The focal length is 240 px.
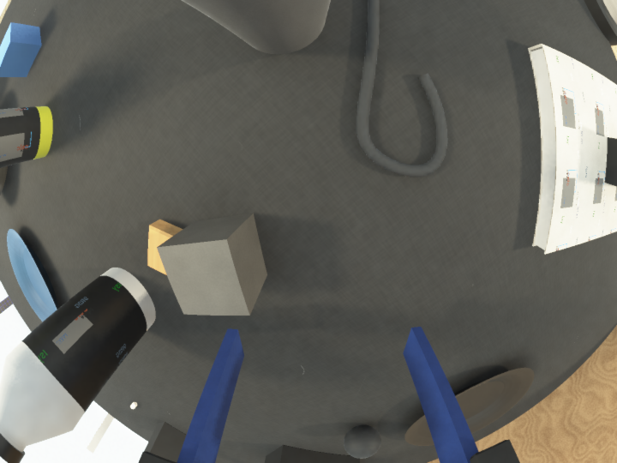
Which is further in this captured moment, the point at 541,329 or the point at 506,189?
the point at 541,329

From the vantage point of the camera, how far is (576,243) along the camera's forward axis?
4.22 inches

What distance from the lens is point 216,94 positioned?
0.11m

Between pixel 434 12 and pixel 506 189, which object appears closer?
pixel 434 12

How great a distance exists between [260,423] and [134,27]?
404mm

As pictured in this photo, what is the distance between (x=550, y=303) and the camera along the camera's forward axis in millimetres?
144

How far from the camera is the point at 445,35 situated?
90mm

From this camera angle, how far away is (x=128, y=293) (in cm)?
14.6

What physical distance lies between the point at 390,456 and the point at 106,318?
0.44 metres

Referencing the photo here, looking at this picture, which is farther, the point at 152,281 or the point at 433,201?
the point at 152,281

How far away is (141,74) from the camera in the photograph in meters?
0.11

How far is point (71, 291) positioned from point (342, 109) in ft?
1.10

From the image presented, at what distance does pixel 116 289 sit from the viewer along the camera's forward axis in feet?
0.46

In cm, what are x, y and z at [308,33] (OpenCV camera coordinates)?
(0.0, -9.0, 8.5)

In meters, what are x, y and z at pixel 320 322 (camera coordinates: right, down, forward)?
(0.008, 0.063, 0.158)

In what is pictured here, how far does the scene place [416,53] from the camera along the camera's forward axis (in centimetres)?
9.7

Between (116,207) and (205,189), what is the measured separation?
84 mm
